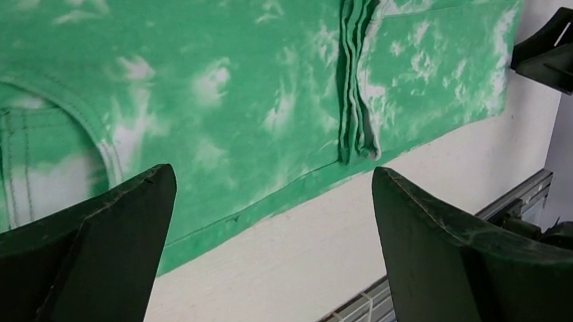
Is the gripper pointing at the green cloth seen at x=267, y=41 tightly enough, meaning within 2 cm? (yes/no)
no
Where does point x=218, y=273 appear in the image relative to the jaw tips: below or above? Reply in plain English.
Point x=218, y=273 appears below the jaw tips in the image.
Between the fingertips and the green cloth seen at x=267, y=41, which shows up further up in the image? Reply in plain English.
The green cloth seen at x=267, y=41 is further up in the image.
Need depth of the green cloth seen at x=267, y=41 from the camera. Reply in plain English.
Around 26.5 cm.
